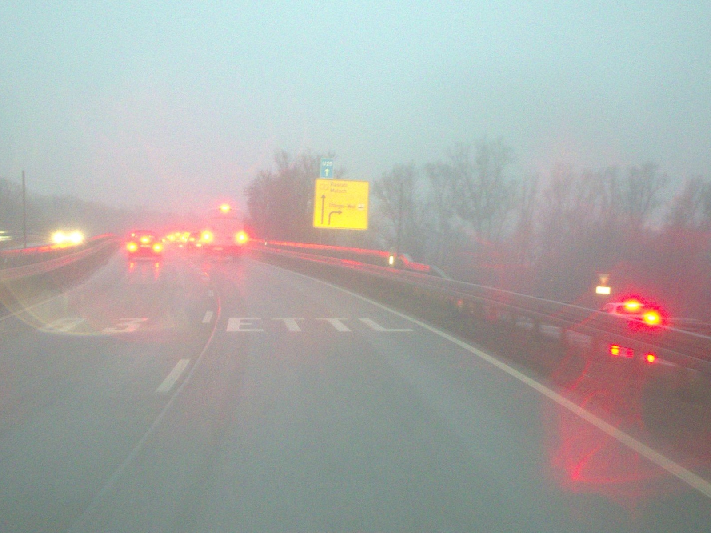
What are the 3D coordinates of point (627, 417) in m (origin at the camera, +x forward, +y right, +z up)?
(12.92, 2.31, -1.27)

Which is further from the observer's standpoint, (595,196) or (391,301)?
(595,196)

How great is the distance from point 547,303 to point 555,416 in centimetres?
6258

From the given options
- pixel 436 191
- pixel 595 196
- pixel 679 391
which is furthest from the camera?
pixel 595 196

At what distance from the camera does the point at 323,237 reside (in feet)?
228

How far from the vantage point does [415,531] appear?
786 cm

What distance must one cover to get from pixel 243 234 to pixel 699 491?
60336mm

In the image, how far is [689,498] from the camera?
30.1ft

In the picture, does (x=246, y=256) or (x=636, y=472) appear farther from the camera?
(x=246, y=256)

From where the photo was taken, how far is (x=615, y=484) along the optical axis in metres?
9.58

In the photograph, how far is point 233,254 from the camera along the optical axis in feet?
227

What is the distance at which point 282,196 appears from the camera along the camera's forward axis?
227ft

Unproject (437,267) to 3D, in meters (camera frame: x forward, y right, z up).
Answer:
(69.41, 3.76, -0.04)

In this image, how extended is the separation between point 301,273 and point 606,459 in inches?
2331

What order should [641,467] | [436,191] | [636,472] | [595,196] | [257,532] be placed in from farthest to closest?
[595,196]
[436,191]
[641,467]
[636,472]
[257,532]

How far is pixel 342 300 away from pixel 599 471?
59.6 m

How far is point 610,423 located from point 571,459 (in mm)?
2071

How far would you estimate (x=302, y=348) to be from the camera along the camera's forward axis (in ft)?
228

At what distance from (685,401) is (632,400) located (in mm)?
755

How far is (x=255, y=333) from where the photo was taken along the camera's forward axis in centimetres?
6926

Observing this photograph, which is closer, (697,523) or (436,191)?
(697,523)

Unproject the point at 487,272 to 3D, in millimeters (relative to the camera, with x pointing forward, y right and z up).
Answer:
(69284, 5994, -285)

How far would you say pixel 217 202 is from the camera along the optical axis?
69113 mm
